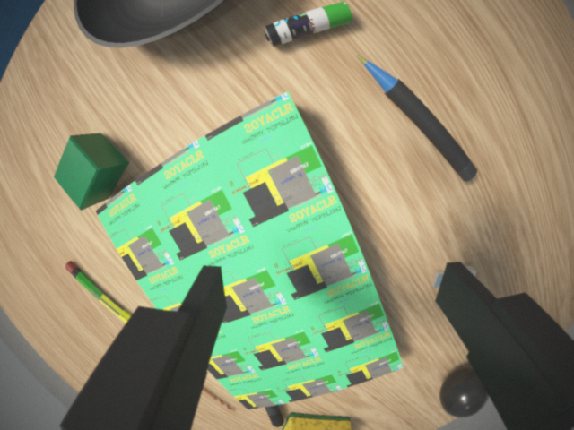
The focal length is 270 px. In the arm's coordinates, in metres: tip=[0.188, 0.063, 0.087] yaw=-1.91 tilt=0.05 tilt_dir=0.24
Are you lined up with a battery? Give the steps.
Battery: pixel (308, 23)
Spot straight below the gripper: (329, 246)
Offset right in the picture: about -0.012 m
Offset up in the picture: about 0.125 m
Picture right, in the arm's axes = (cos(yaw), sin(yaw)) = (cos(-1.91), sin(-1.91)) = (-0.333, -0.943)
Picture up, in the arm's axes = (-sin(yaw), cos(yaw)) = (0.943, -0.333)
Move = offset right * picture right + offset up * picture up = -0.012 * (-0.333, -0.943) + 0.125 * (0.943, -0.333) = (0.122, -0.030) m
New position = tip + move = (0.188, 0.063) + (0.122, -0.030) = (0.310, 0.033) m
Length of the move = sqrt(0.122^2 + (-0.030)^2) = 0.126 m
Lined up (within 0.02 m)? 0.126 >= 0.02, so no
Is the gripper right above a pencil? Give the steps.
Pencil: pixel (97, 292)
Spot straight below the gripper: (329, 246)
Offset right in the picture: about -0.196 m
Offset up in the picture: about -0.063 m
Picture right, in the arm's axes = (cos(yaw), sin(yaw)) = (cos(-1.91), sin(-1.91)) = (-0.333, -0.943)
Picture up, in the arm's axes = (-sin(yaw), cos(yaw)) = (0.943, -0.333)
Move = offset right * picture right + offset up * picture up = -0.196 * (-0.333, -0.943) + (-0.063) * (0.943, -0.333) = (0.006, 0.206) m
New position = tip + move = (0.188, 0.063) + (0.006, 0.206) = (0.194, 0.269) m
Length of the move = sqrt(0.006^2 + 0.206^2) = 0.206 m
Lined up (within 0.02 m)? 0.206 >= 0.02, so no
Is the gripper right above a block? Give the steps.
Block: pixel (90, 169)
Spot straight below the gripper: (329, 246)
Offset right in the picture: about -0.143 m
Offset up in the picture: about 0.048 m
Picture right, in the arm's axes = (cos(yaw), sin(yaw)) = (cos(-1.91), sin(-1.91)) = (-0.333, -0.943)
Picture up, in the arm's axes = (-sin(yaw), cos(yaw)) = (0.943, -0.333)
Move = offset right * picture right + offset up * picture up = -0.143 * (-0.333, -0.943) + 0.048 * (0.943, -0.333) = (0.093, 0.119) m
New position = tip + move = (0.188, 0.063) + (0.093, 0.119) = (0.281, 0.182) m
Length of the move = sqrt(0.093^2 + 0.119^2) = 0.151 m
Lined up (within 0.02 m)? 0.151 >= 0.02, so no
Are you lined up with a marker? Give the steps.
Marker: pixel (423, 120)
Spot straight below the gripper: (329, 246)
Offset right in the picture: about 0.055 m
Offset up in the picture: about 0.072 m
Picture right, in the arm's axes = (cos(yaw), sin(yaw)) = (cos(-1.91), sin(-1.91)) = (-0.333, -0.943)
Picture up, in the arm's axes = (-sin(yaw), cos(yaw)) = (0.943, -0.333)
Move = offset right * picture right + offset up * picture up = 0.055 * (-0.333, -0.943) + 0.072 * (0.943, -0.333) = (0.050, -0.076) m
New position = tip + move = (0.188, 0.063) + (0.050, -0.076) = (0.238, -0.013) m
Length of the move = sqrt(0.050^2 + (-0.076)^2) = 0.091 m
Lined up (within 0.02 m)? 0.091 >= 0.02, so no
